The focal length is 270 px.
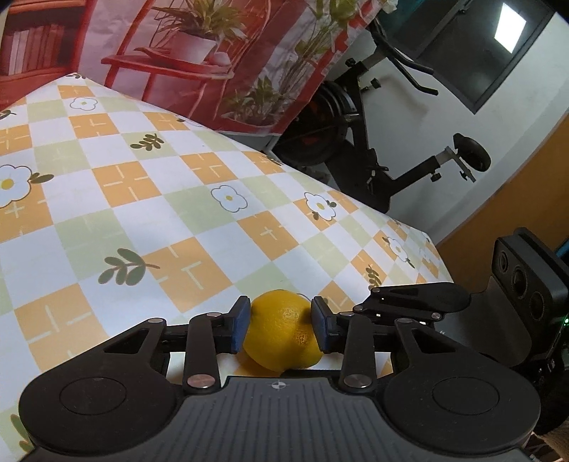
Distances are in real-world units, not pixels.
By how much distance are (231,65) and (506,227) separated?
42.40 inches

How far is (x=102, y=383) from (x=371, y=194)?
1332mm

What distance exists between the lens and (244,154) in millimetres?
378

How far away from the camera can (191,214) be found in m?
0.246

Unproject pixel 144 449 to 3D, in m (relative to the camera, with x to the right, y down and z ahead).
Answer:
(-0.026, 0.041, 0.034)

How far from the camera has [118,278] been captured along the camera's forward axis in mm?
166

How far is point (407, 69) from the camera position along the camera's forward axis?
114.6 centimetres

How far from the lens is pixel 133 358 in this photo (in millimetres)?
65

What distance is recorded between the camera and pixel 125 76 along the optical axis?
0.512 m

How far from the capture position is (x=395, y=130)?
1.304 m

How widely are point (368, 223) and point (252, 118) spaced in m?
0.810

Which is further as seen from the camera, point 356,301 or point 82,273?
point 356,301

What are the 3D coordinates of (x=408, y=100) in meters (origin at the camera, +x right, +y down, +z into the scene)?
(0.723, -0.782, 1.211)

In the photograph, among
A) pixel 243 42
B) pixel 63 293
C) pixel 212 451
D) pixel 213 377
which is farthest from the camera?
pixel 243 42

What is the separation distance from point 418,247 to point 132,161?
55.7 centimetres

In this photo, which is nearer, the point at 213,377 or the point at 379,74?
the point at 213,377

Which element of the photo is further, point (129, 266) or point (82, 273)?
point (129, 266)

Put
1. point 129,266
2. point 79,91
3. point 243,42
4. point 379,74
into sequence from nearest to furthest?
point 129,266, point 79,91, point 243,42, point 379,74

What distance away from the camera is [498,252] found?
147mm

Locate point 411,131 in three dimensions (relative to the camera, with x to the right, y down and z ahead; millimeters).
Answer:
(732, -601, 1255)

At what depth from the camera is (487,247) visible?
72.1 centimetres

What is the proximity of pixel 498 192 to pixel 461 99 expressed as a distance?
2.643 feet

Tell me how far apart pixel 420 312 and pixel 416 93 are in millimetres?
1474
